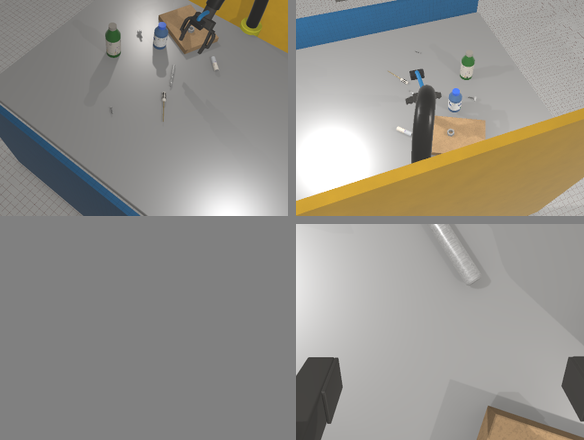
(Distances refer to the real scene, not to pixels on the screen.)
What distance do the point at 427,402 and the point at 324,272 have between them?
0.10m

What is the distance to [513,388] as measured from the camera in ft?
0.72

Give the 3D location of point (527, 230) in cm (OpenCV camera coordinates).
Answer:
(5.5, -6.4, 22.0)

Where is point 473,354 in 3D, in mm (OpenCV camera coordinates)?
(21, 14, 218)

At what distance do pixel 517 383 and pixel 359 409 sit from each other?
0.10 metres

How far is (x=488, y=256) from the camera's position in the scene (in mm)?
219

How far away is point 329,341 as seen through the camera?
213mm

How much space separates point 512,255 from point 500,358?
2.57 inches

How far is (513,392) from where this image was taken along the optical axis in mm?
219

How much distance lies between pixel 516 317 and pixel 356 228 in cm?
11.4

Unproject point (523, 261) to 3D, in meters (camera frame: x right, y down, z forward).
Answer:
(0.053, -0.045, 0.220)

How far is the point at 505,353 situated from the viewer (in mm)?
219

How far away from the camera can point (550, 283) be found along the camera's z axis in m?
0.22

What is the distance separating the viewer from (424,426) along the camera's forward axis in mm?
216

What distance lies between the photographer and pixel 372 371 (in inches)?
8.45

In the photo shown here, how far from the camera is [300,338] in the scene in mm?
212

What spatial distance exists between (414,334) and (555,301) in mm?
92
